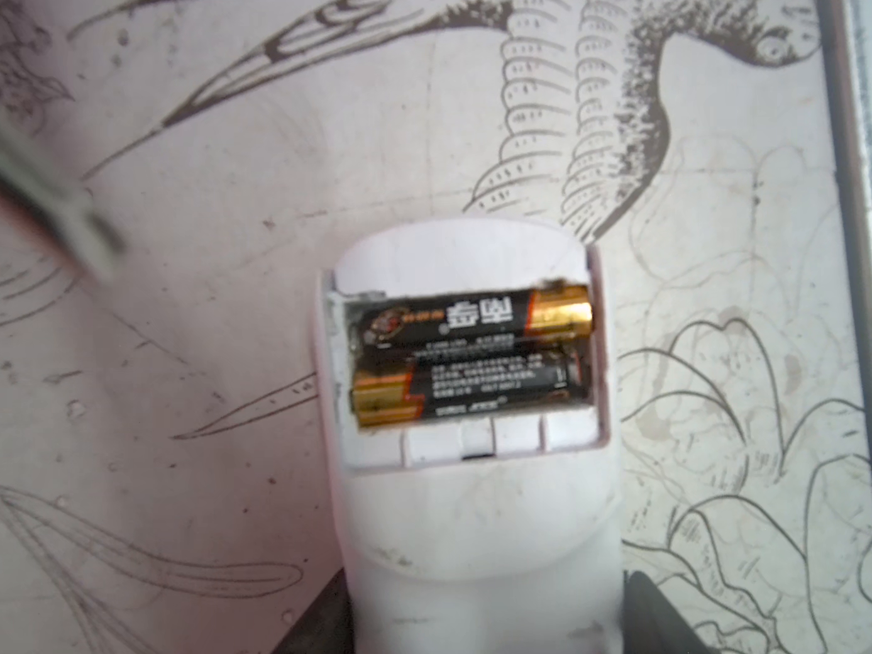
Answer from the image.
In the left-right direction, the batteries at (470, 358) is displaced from the claw by 3 mm left.
Going by the hand-eye camera, the hand must shift toward the batteries at (470, 358) up.
From the end effector fingertips to the white remote control at (480, 541) it is 27 mm.
